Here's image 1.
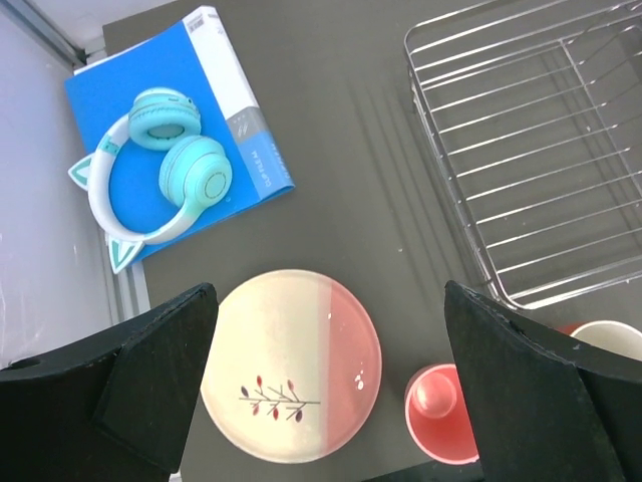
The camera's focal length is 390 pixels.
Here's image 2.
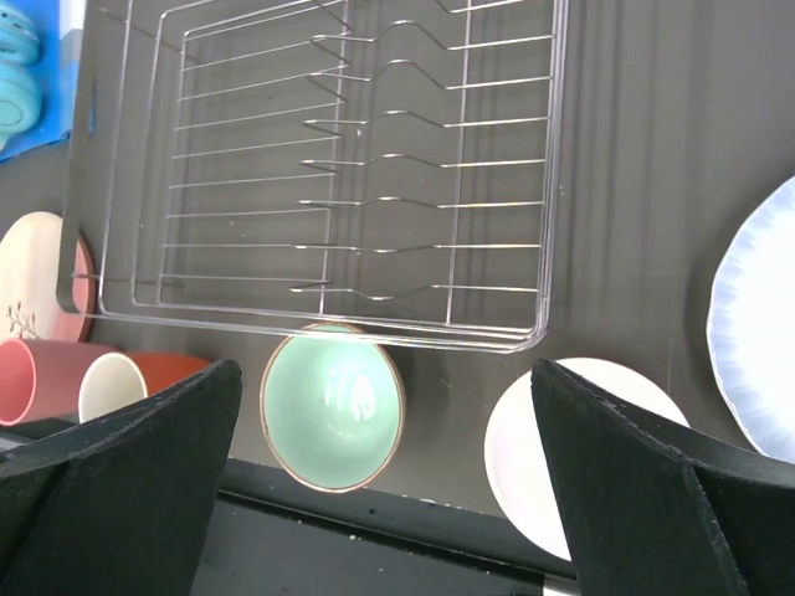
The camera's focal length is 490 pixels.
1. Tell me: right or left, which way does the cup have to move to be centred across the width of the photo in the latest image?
Right
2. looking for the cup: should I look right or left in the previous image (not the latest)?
Right
